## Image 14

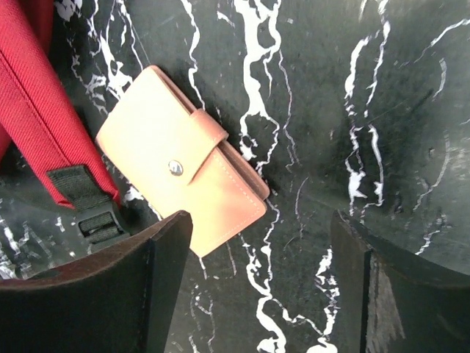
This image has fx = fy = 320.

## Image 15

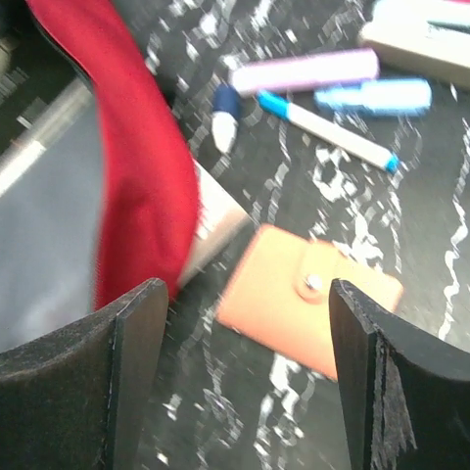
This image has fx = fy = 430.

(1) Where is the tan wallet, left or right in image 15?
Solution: right
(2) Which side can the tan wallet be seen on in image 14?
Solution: left
